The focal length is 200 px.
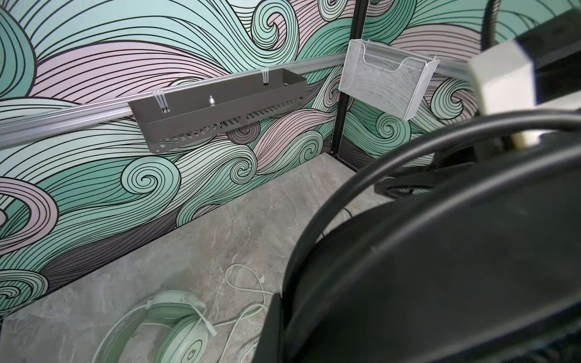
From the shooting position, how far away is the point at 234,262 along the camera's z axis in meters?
0.600

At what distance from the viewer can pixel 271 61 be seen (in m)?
0.607

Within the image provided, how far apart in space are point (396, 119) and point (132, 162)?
0.845 metres

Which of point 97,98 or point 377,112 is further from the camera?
point 377,112

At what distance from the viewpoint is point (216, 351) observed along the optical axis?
1.495 ft

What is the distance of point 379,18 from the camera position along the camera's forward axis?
65.6cm

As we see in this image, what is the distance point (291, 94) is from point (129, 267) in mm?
647

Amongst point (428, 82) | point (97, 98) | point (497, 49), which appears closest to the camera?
point (497, 49)

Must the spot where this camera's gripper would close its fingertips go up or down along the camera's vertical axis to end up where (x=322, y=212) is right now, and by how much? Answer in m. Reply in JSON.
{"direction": "up", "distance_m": 0.042}

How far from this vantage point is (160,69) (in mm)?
463

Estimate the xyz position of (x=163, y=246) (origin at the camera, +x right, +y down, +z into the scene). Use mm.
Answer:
(-382, 174, 637)

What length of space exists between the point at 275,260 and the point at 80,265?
1.818ft

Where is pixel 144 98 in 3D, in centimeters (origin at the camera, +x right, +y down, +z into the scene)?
(-30.6, -17.9, 44.1)

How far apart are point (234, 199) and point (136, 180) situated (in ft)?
1.017

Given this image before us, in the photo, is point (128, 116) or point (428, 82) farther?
point (428, 82)

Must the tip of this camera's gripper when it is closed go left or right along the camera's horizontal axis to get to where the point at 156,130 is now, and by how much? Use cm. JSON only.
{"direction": "left", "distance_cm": 24.1}

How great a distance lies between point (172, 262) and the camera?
60.1 centimetres

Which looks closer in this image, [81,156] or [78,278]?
[81,156]

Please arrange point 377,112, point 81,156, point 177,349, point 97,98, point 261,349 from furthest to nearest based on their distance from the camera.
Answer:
1. point 377,112
2. point 81,156
3. point 97,98
4. point 177,349
5. point 261,349

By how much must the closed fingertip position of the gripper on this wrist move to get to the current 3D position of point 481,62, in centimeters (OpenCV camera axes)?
(11.9, -12.1, 2.9)

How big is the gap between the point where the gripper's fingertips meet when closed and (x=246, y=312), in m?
0.491

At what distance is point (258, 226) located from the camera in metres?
0.690

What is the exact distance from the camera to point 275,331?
7.1cm

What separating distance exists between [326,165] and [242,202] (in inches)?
15.83

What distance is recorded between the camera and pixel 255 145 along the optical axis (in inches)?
29.41

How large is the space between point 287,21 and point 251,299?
718mm

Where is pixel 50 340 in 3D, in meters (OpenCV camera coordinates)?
(-0.547, 0.334, 0.471)
